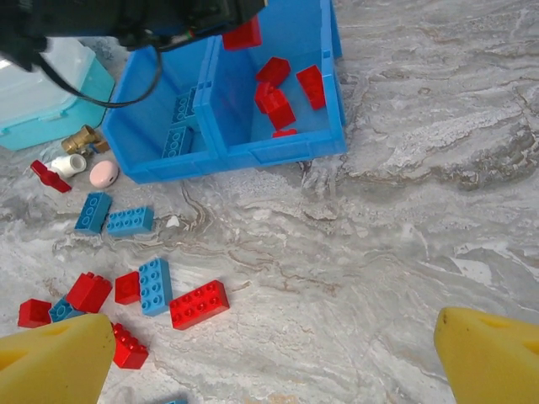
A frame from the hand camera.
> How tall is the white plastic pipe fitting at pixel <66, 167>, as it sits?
40 mm.
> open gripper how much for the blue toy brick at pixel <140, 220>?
36 mm.
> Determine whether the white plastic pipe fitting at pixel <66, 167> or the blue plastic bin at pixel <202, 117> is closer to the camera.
The blue plastic bin.
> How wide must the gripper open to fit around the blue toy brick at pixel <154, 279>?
36 mm.
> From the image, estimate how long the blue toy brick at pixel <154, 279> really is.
66 mm.
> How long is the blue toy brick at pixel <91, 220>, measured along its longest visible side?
68 mm.
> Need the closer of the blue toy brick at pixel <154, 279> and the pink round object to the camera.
The blue toy brick.
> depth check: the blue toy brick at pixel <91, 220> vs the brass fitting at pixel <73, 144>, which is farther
The brass fitting.
